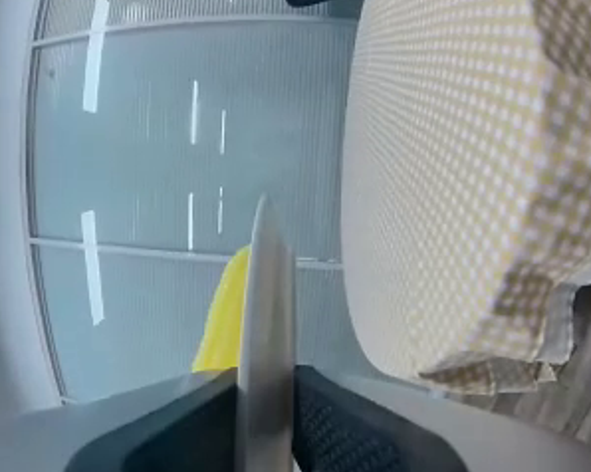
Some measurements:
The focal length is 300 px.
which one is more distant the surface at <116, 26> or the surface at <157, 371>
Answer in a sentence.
Comparing the surface at <116, 26> with the surface at <157, 371>, the object at greater depth is the surface at <157, 371>.

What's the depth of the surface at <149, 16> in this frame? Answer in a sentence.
From the lens, the surface at <149, 16> is about 108 cm away.

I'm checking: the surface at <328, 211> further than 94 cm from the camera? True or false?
true

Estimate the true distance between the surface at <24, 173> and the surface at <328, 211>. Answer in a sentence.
The surface at <24, 173> and the surface at <328, 211> sit about 157 cm from each other.

